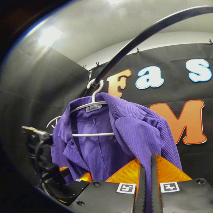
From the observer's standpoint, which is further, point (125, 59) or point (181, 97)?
point (125, 59)

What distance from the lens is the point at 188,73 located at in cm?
55.4

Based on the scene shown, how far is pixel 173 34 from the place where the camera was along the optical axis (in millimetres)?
1297

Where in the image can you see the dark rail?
(159, 24)

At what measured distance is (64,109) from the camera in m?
1.050

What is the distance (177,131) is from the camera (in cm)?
52.0

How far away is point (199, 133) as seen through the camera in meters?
0.416

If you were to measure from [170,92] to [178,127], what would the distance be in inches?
11.24

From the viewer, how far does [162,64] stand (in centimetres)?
72.6

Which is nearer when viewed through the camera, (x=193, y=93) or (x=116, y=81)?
(x=193, y=93)

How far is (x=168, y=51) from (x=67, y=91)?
115.0 cm

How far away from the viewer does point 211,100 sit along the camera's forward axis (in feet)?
1.308

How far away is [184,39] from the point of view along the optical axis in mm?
1114

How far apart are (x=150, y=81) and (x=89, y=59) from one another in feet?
7.843

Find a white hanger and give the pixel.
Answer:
[91,104]

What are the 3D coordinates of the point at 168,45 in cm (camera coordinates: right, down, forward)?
(59.3, -80.0, 80.6)

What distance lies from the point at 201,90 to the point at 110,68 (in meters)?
0.642

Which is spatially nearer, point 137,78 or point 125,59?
point 137,78

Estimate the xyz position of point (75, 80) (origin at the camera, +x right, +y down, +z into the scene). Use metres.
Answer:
(-0.421, -0.361, 1.229)
